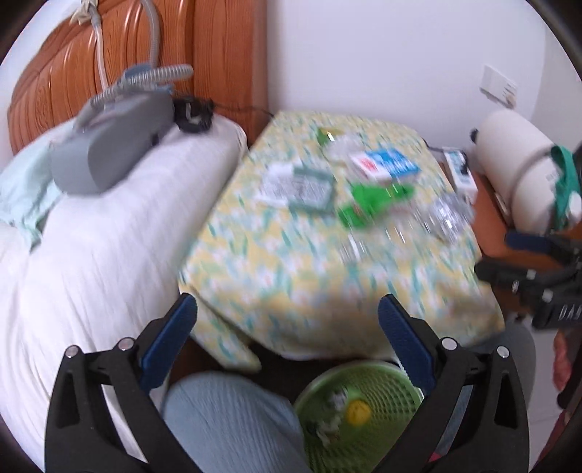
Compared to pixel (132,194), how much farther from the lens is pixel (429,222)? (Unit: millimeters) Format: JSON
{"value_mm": 49}

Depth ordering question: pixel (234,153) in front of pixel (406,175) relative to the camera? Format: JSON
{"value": false}

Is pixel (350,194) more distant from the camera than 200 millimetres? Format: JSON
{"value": true}

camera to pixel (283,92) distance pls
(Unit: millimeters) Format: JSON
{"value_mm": 530}

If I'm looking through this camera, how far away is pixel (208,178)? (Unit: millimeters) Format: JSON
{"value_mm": 308}

